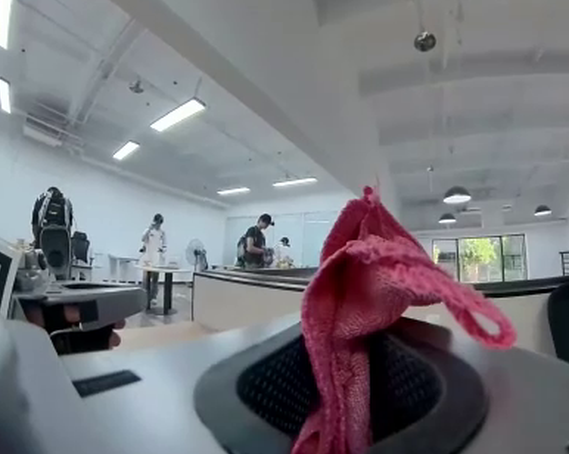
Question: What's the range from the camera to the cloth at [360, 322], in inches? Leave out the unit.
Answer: 3.3

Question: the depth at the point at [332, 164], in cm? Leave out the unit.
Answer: 246.5

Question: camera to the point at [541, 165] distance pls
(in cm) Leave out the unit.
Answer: 286.8

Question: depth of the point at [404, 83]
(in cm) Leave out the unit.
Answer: 250.0

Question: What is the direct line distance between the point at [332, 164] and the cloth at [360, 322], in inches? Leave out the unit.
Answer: 100.4

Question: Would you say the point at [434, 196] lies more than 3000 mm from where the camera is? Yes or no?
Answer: Yes.

